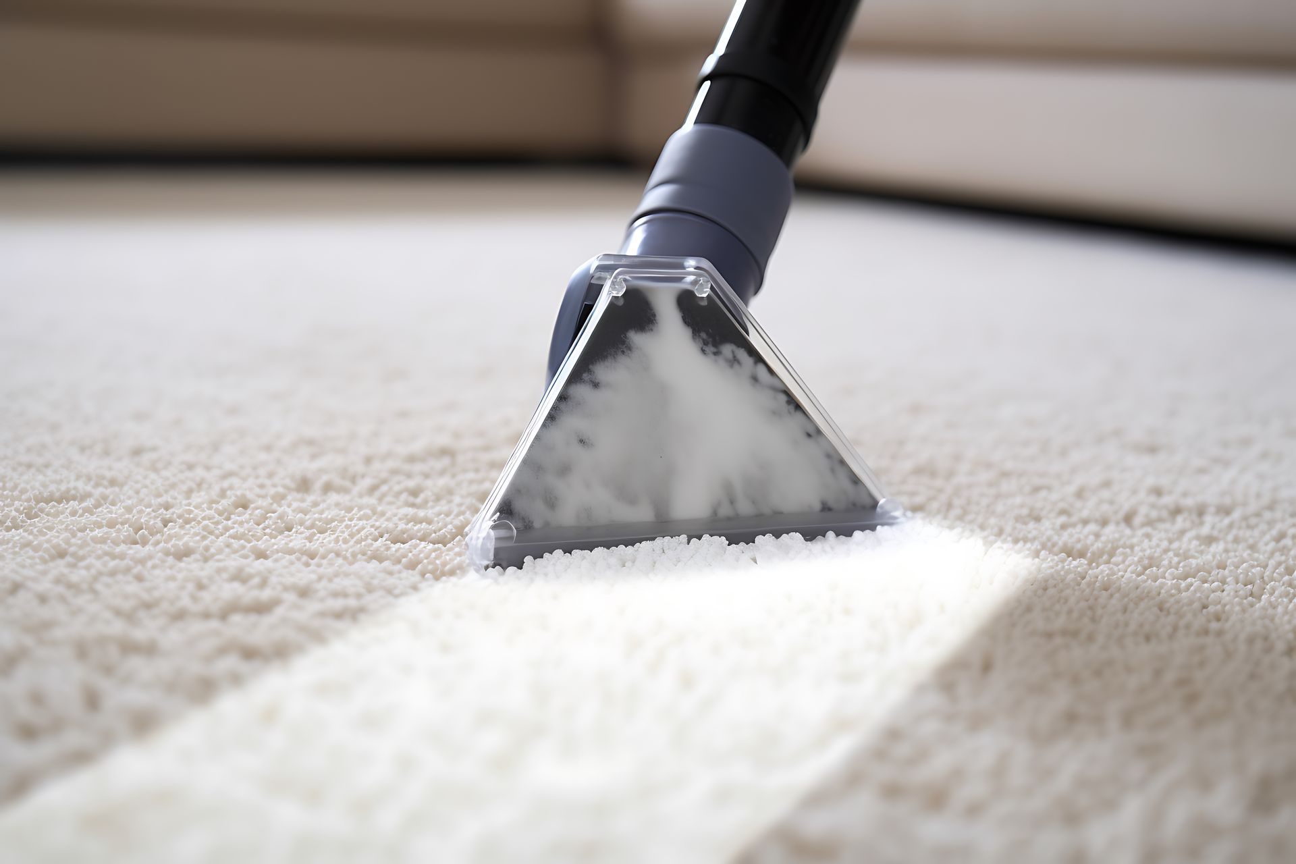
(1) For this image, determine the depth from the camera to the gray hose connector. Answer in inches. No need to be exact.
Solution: 17
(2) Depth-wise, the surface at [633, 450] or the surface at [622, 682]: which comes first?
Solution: surface at [622, 682]
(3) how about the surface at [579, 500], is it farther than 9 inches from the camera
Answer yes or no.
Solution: Yes
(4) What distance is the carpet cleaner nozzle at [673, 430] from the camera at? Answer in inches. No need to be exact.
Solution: 16
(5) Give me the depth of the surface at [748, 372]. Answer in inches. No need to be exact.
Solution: 16
